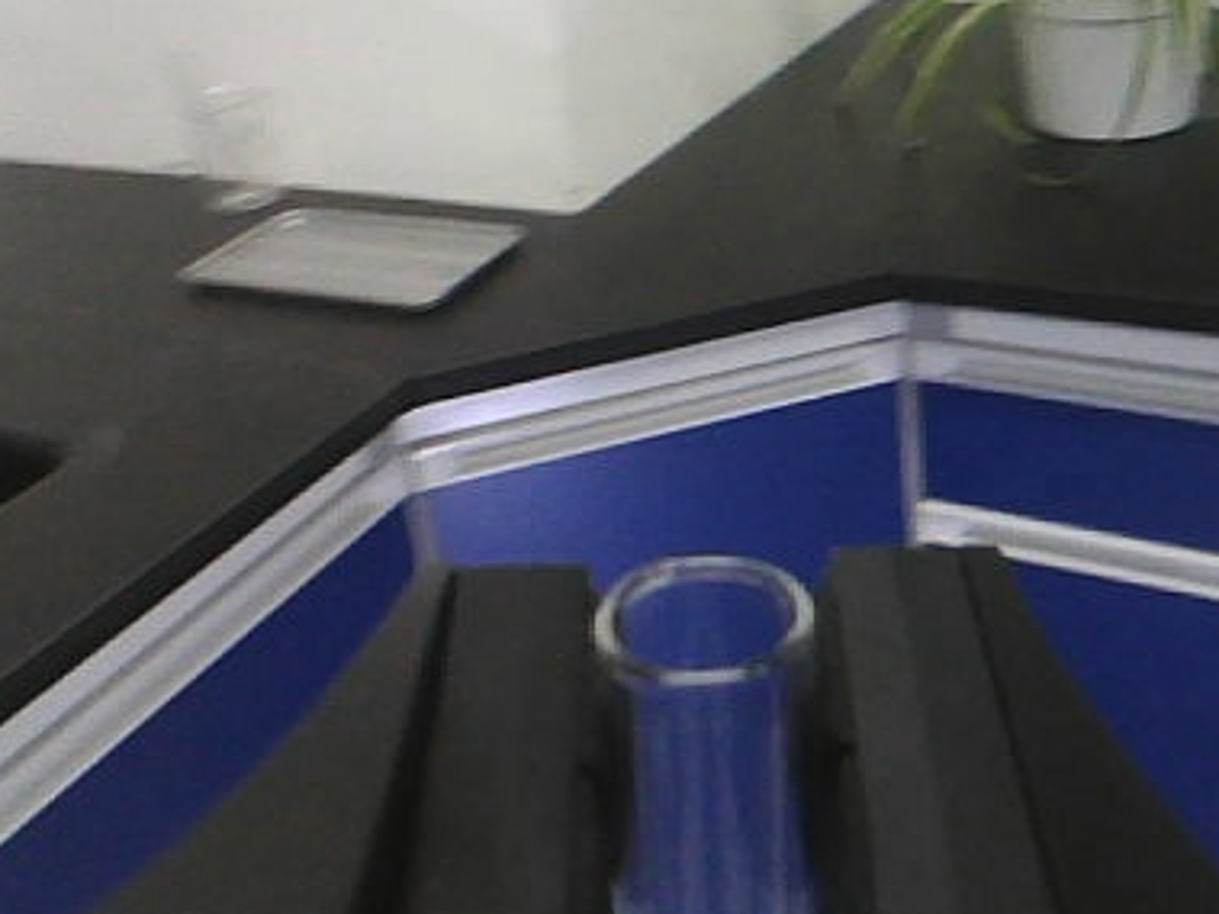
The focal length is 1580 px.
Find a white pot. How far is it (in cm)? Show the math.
Pixel: (1111, 72)
Edges: (1024, 67), (1201, 67)
Apparent span = 1201 - 1024 = 177 px
Real span ≈ 14.0 cm
Distance from the camera = focal length · real span / apparent span = 1580 · 14.0 / 177 = 125.0 cm
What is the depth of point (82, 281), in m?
1.241
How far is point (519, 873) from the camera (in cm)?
8.5
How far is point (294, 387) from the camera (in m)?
1.038
